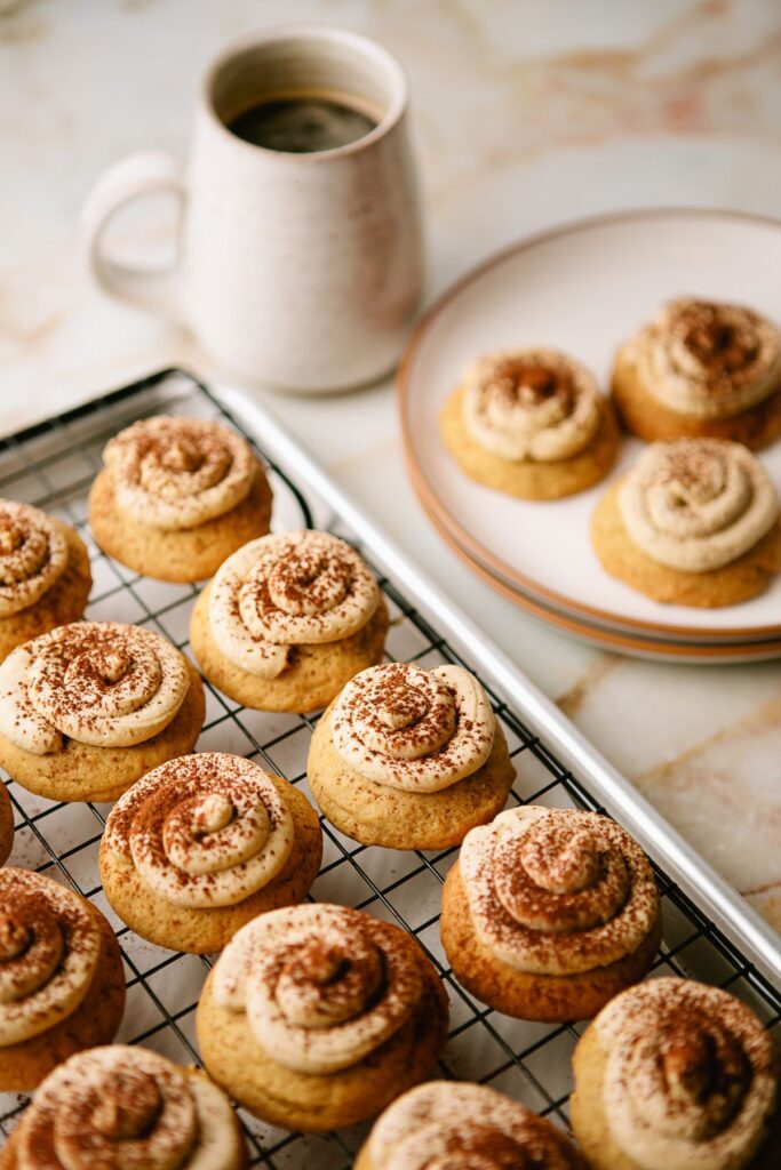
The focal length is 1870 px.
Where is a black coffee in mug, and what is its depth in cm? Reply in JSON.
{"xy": [301, 125], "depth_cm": 60.7}
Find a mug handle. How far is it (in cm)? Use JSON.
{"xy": [108, 205], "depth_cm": 60.5}
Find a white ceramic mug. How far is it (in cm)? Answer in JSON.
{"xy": [284, 222], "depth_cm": 58.0}
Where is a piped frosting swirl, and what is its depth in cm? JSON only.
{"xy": [320, 985], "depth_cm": 43.2}
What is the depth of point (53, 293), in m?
0.669
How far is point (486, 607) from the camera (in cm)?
57.3
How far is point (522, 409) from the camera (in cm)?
57.9
